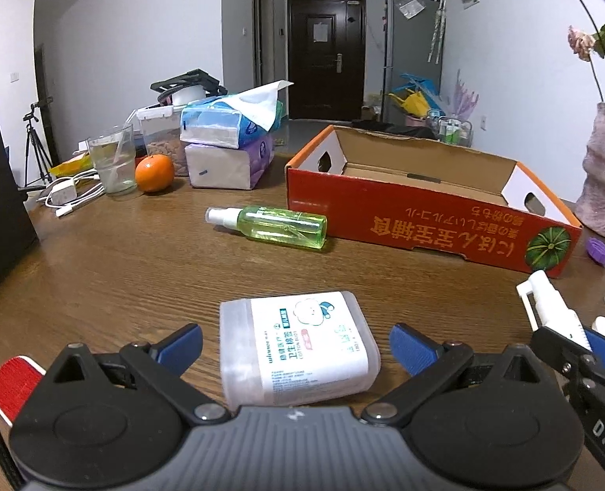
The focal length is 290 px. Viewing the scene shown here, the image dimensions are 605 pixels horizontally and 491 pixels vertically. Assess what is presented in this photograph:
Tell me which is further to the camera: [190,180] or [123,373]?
[190,180]

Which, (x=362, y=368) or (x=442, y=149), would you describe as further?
(x=442, y=149)

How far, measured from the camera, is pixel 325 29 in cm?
353.8

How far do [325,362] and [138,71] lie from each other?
10.509 ft

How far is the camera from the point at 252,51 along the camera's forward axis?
2776mm

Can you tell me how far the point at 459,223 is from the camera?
0.822 feet

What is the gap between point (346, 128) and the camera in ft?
1.459

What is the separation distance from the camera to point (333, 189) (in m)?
0.271

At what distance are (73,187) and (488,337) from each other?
61.2 cm

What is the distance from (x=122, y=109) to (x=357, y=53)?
3.308 meters

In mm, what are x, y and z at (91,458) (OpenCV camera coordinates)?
(-40, 40, 33)

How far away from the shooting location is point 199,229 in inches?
12.56

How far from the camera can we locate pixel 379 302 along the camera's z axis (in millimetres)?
228

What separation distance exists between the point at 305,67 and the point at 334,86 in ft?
1.789

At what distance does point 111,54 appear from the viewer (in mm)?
2111

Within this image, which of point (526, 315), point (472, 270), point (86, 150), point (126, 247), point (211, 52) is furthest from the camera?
point (211, 52)

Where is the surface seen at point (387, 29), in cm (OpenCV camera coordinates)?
(80.0, -202.6, 213.0)

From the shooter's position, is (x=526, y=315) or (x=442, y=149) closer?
(x=526, y=315)

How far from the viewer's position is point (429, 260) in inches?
10.73

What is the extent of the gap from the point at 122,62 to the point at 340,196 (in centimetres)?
323.8

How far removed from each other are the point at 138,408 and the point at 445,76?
292.9 cm

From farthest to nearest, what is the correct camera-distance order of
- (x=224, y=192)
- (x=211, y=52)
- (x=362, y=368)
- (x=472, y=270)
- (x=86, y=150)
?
1. (x=211, y=52)
2. (x=86, y=150)
3. (x=224, y=192)
4. (x=472, y=270)
5. (x=362, y=368)

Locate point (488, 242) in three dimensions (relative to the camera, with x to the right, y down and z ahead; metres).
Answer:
(0.184, -0.004, 0.251)
